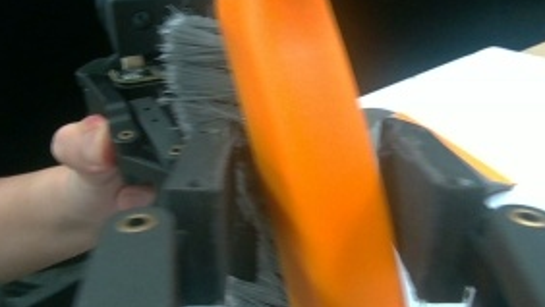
Q: Which is more close to camera, the surface at 60,26 or the surface at 315,141? Answer in JSON.
A: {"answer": "surface at 315,141"}
Q: From the camera's point of view, is the surface at 445,114 or the surface at 157,12 farther away? Answer in JSON.
A: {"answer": "surface at 445,114"}
Q: Let me check the distance from the surface at 408,93 to the surface at 157,12. (in cm) Answer in JSON.
A: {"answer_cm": 39.3}
Q: Is the surface at 408,93 at a shallower depth than the surface at 60,197? Answer in JSON.
A: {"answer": false}
Q: What's the camera's distance to the surface at 493,8 in cm? Answer in JSON.
A: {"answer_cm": 130.4}
Q: Determine the distance from the surface at 315,141 to the surface at 493,8. (in cm) Answer in JSON.
A: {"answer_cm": 147.5}
Q: how far away is the surface at 445,114 from the surface at 60,197
(in cm) Answer in JSON.
A: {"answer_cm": 37.3}
